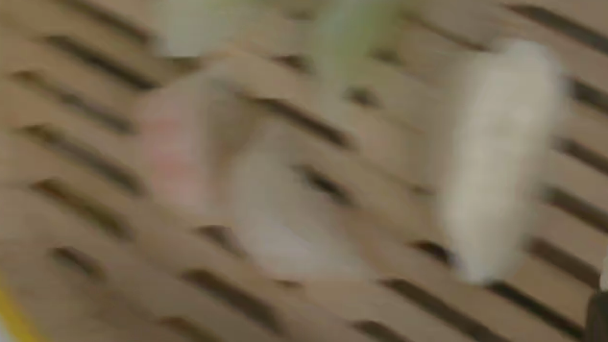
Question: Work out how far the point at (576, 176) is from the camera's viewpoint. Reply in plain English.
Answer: The estimated depth of the point at (576, 176) from the camera is 23.5 cm.

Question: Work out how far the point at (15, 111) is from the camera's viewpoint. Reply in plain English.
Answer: The estimated depth of the point at (15, 111) from the camera is 29.4 cm.

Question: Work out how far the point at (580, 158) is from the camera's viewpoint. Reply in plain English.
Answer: The estimated depth of the point at (580, 158) from the camera is 23.5 cm.

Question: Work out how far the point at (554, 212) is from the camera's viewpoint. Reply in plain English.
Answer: The estimated depth of the point at (554, 212) from the camera is 23.7 cm.

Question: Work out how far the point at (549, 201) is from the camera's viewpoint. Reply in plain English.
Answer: The estimated depth of the point at (549, 201) from the camera is 23.8 cm.

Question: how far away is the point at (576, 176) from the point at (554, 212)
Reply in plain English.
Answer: distance from the point at (554, 212) to the point at (576, 176) is roughly 1.2 cm

